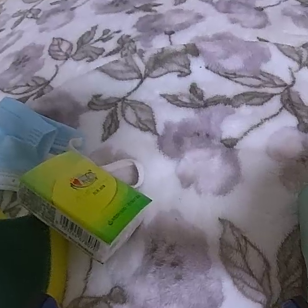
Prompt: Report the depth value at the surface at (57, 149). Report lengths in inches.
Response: It's 7 in away.

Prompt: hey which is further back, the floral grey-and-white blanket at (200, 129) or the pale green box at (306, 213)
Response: Looks like the floral grey-and-white blanket.

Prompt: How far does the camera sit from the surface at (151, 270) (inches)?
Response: Roughly 6 in from the viewpoint.

